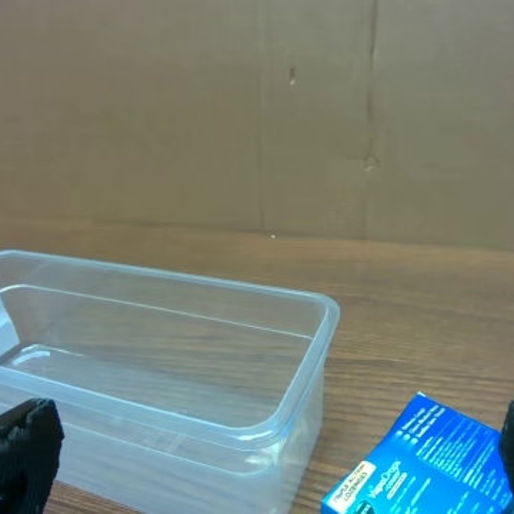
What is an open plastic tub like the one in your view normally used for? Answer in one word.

Storage

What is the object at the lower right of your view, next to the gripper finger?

A blue package with white text

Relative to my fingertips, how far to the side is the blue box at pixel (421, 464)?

84 mm right.

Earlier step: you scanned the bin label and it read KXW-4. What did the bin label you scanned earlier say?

The bin label read KXW-4.

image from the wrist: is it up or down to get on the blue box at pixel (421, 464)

Down.

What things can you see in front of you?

I can see a clear plastic container, a blue package with white text, a wooden surface and a brown backdrop, with black gripper fingers at the edges.

